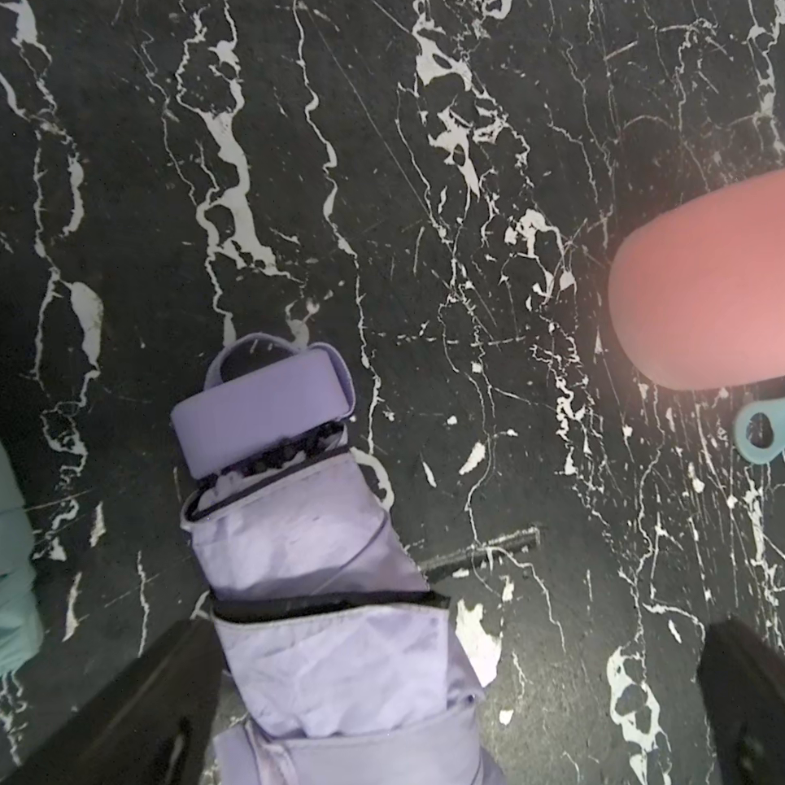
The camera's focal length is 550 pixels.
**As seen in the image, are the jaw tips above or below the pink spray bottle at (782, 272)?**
below

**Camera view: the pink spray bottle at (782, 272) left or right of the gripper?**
right

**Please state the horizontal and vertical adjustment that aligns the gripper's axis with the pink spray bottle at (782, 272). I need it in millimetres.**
111 to the right, then 22 up

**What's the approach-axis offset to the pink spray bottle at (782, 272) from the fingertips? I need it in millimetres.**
117

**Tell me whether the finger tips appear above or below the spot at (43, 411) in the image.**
below

